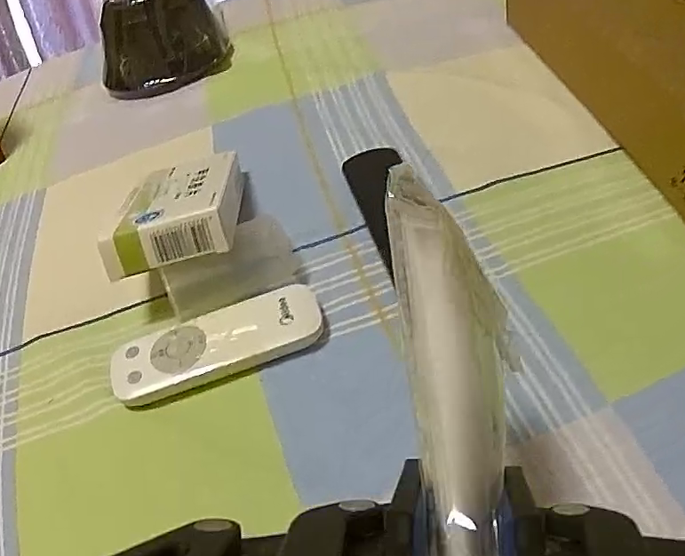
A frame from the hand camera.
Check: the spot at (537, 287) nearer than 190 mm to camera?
no
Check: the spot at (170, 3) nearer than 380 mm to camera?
no
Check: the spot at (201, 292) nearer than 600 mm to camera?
yes
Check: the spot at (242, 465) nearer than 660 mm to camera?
yes
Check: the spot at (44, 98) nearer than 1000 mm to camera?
yes
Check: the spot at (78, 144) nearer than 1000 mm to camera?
yes
